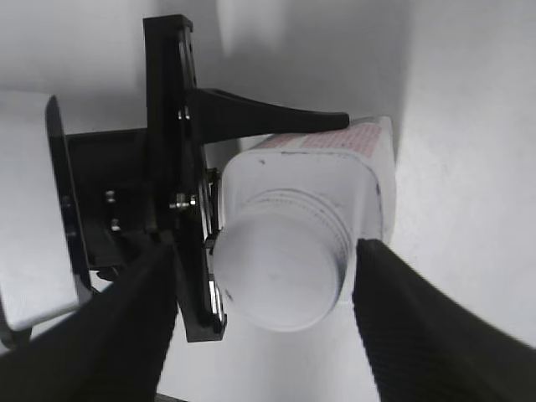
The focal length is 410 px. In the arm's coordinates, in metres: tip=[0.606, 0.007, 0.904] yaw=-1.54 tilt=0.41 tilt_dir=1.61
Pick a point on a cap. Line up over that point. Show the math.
Cap: at (280, 273)
Spot straight below the gripper: (266, 270)
Offset right in the picture ≈ 0.005 m
Offset up in the picture ≈ 0.000 m
Picture right, in the arm's axes = (cos(yaw), sin(yaw)) = (cos(-1.54), sin(-1.54)) = (0.031, -1.000)
Picture up, in the arm's axes = (-sin(yaw), cos(yaw)) = (1.000, 0.031)
Move = offset right · picture right + offset up · picture up = 0.005 · (0.031, -1.000) + 0.000 · (1.000, 0.031) = (0.000, -0.005) m
Target = tip + move = (0.606, 0.007) + (0.000, -0.005) = (0.606, 0.002) m
Distance to move = √(0.000² + (-0.005)²) = 0.005 m
Lined up before moving (within 0.02 m)? 0.005 < 0.02, so yes
